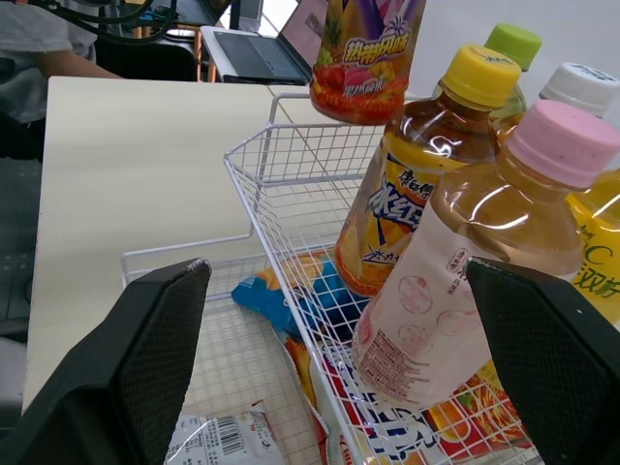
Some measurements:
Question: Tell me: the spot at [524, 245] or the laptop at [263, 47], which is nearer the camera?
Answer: the spot at [524, 245]

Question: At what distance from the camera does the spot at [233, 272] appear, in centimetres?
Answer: 43.6 cm

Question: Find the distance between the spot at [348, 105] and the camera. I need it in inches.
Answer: 9.6 in

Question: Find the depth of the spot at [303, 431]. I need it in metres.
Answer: 0.328 m

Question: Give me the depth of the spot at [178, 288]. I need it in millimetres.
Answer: 80 mm

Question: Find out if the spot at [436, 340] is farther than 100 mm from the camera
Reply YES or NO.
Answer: YES

